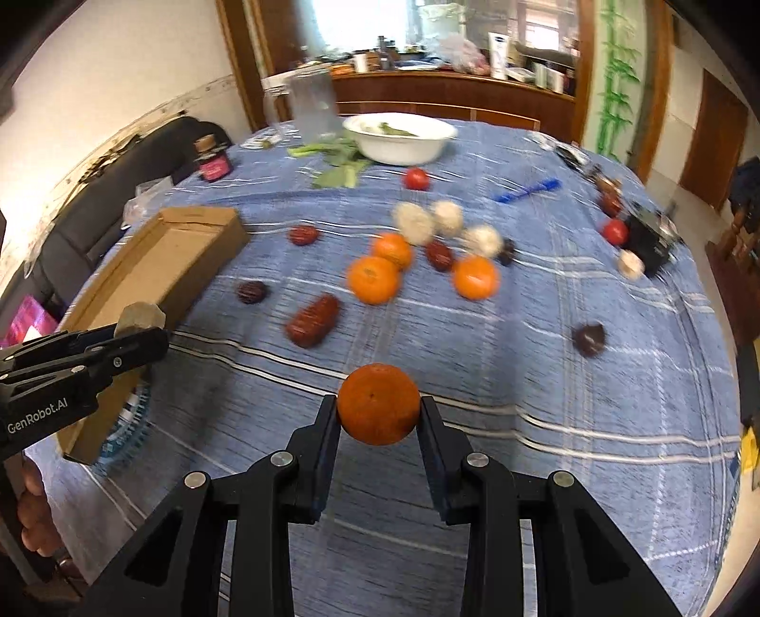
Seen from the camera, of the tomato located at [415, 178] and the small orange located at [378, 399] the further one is the tomato.
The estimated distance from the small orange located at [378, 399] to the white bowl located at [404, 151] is 33.0 cm.
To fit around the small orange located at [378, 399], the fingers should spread 3.1 cm.
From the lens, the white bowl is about 31.8 cm away.
